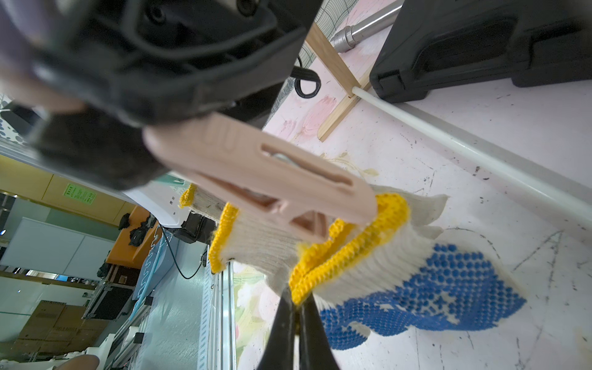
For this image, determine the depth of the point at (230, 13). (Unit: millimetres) 74 millimetres.
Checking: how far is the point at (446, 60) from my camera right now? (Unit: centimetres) 27.0 centimetres.
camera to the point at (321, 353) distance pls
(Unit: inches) 2.4 inches.
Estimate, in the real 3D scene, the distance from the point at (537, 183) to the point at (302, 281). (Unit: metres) 0.233 metres.
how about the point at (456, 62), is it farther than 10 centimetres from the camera Yep.
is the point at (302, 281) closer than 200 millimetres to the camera Yep.
